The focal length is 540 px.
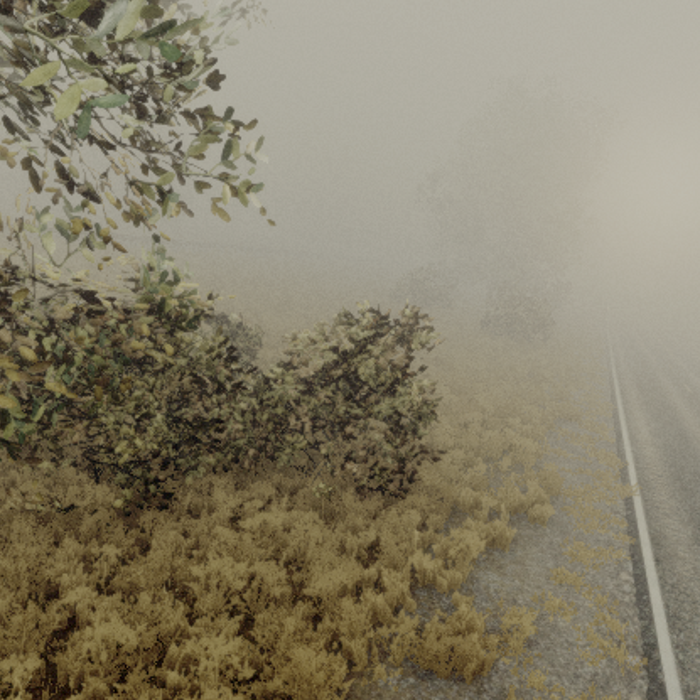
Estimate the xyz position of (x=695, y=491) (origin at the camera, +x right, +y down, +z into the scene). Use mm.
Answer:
(8593, 3526, 12443)

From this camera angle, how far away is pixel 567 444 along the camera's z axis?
15.1m

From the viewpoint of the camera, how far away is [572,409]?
17476 millimetres

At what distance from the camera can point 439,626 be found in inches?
257

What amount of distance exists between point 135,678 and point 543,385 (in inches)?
727

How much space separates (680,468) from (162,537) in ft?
43.8

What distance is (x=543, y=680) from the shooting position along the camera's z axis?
6187 millimetres

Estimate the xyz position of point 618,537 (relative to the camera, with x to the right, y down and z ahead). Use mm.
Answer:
(5218, 3642, 9836)

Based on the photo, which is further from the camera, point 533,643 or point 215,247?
point 215,247

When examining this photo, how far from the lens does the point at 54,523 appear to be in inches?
307

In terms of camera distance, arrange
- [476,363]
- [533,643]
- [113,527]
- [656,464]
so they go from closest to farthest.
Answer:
[533,643]
[113,527]
[656,464]
[476,363]

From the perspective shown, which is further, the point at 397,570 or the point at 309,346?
the point at 309,346

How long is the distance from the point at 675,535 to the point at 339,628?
755 centimetres

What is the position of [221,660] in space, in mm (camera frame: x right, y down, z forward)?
(-1359, 3370, 5846)

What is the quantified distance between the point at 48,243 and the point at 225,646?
4.99 metres

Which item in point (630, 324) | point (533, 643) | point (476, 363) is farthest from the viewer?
point (630, 324)

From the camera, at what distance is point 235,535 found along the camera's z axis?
7.97 metres

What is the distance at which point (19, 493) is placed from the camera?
803cm

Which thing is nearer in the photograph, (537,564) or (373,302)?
(537,564)

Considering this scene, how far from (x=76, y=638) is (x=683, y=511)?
11619 mm
